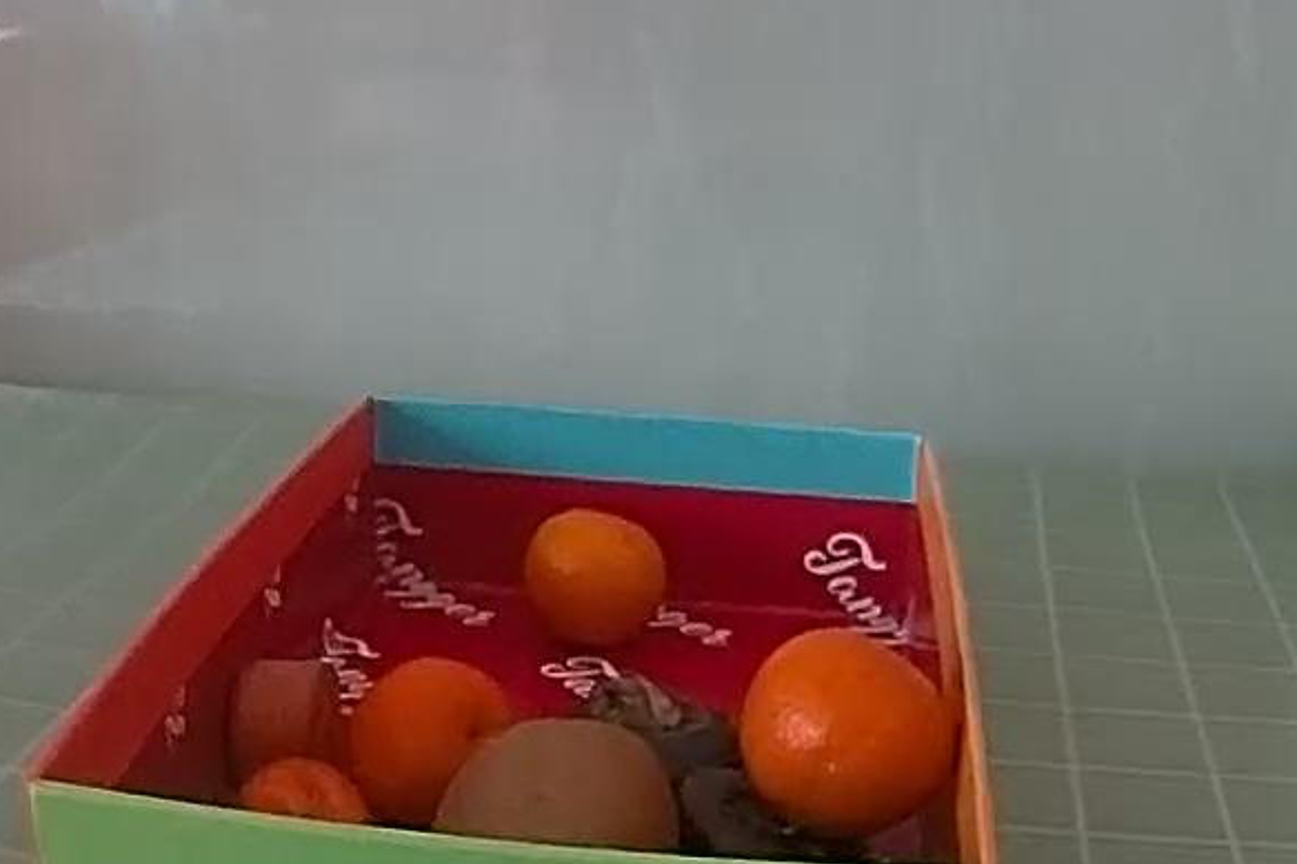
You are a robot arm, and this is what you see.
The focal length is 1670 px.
Q: If the arm slides the kiwi at x=565, y=782 to the left in the image, does that move it away from or toward the mandarin at x=849, y=731?
A: away from
B: toward
A: A
Q: After mirroring the image left-to-right, is the mandarin at x=849, y=731 on the left or right side?
A: left
B: right
A: A
